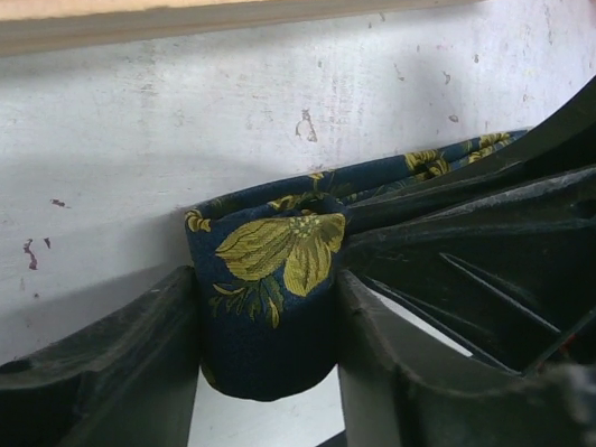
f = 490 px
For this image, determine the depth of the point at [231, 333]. ~128 millimetres
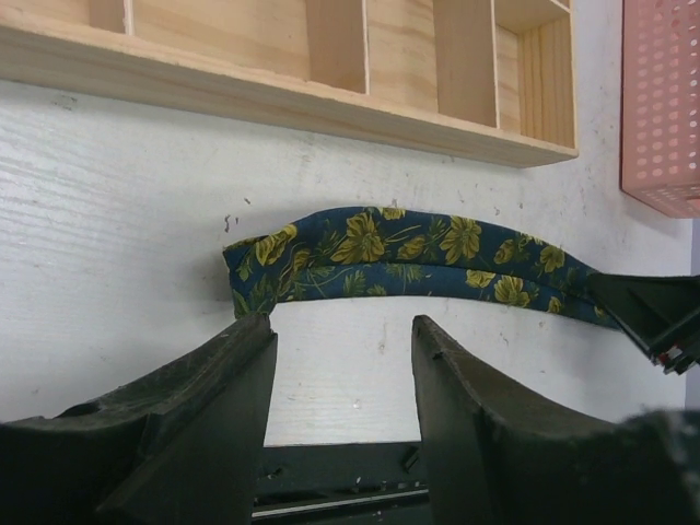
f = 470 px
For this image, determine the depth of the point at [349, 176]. ~284 millimetres
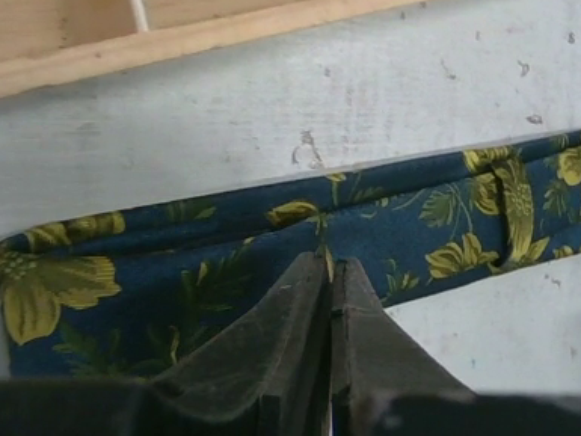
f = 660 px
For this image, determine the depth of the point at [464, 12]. ~249 millimetres
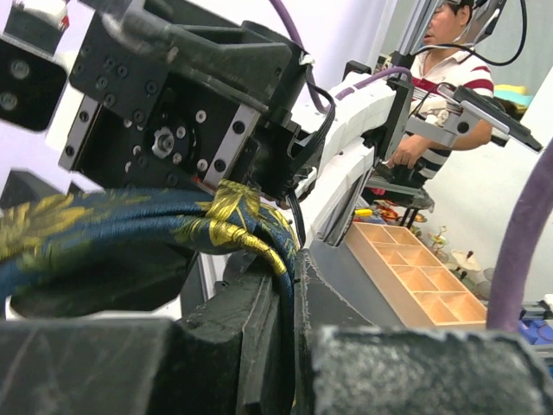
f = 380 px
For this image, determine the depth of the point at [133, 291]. ~144 millimetres
